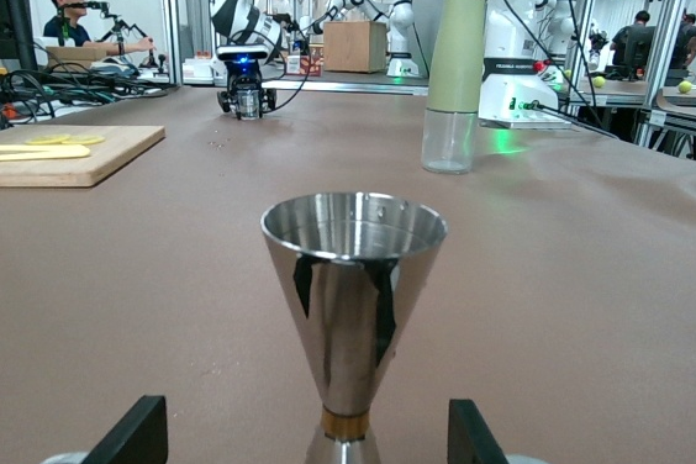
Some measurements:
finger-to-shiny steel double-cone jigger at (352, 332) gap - 6 centimeters
